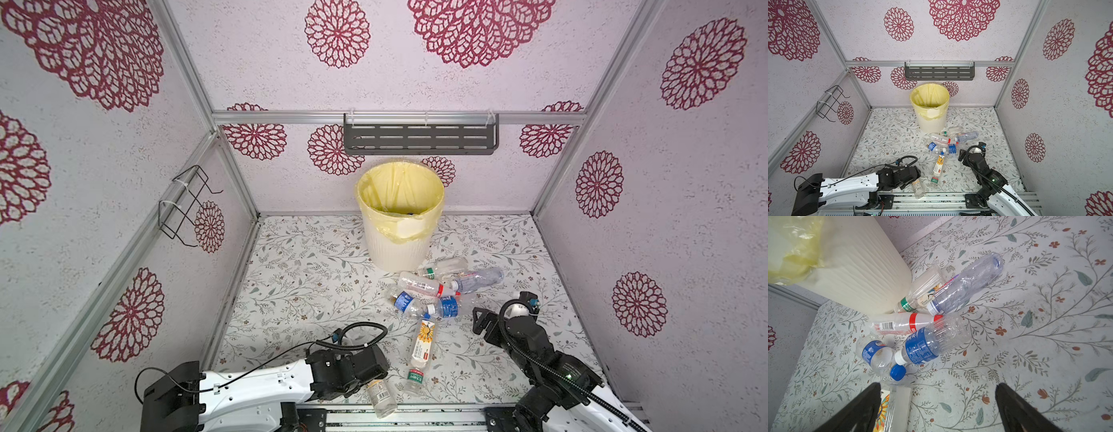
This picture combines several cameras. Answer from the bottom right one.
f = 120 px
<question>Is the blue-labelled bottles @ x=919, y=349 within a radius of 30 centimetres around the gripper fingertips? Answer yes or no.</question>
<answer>yes</answer>
